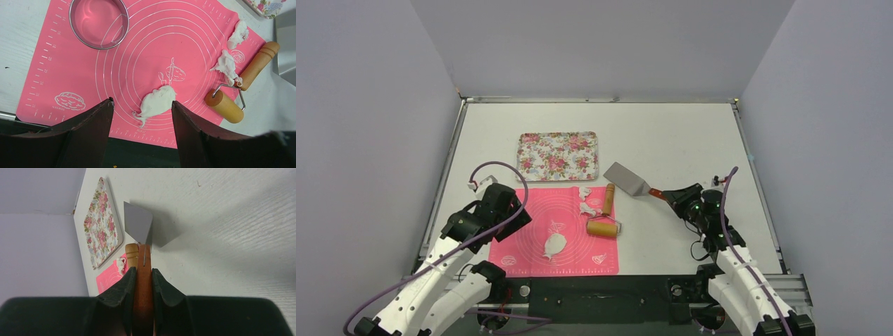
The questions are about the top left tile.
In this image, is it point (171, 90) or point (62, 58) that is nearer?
point (62, 58)

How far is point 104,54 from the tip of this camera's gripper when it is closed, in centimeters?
11.9

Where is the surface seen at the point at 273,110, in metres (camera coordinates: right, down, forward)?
(0.363, 0.071, 0.430)

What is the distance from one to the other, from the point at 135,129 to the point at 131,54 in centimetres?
14.9

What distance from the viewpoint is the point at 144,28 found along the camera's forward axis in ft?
0.770

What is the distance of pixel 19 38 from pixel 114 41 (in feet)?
0.389

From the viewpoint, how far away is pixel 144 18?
0.229 metres

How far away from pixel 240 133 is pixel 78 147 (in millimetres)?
463

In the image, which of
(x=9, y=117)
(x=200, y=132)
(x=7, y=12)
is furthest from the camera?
(x=9, y=117)

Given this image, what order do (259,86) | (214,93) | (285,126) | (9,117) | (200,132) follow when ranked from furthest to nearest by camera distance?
(285,126)
(259,86)
(214,93)
(9,117)
(200,132)

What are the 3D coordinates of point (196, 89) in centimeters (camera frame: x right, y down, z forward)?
(10.2, 0.8, 31.1)

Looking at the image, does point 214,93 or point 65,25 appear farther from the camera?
point 214,93

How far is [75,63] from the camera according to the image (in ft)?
0.725

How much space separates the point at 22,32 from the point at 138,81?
0.172 metres

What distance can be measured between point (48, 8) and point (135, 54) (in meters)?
0.129

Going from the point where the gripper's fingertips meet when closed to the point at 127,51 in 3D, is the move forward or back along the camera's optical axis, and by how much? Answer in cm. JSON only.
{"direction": "forward", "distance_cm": 9.0}

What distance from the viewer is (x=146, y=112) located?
0.277 meters

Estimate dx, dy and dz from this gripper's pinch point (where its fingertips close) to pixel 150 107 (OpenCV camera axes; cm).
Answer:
(1.2, 2.4, 13.1)

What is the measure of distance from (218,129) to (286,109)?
537mm

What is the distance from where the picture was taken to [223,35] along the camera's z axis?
0.282 meters

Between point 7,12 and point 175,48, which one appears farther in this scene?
point 175,48

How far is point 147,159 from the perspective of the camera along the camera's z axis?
339mm

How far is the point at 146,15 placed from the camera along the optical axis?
9.01 inches

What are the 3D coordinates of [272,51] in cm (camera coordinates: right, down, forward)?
(25.7, -7.0, 30.5)

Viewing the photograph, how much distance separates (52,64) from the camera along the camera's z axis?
0.213 meters

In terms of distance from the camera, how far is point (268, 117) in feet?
1.430

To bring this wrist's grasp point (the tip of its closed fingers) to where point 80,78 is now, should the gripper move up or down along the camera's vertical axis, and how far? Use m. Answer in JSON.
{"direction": "up", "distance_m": 0.029}
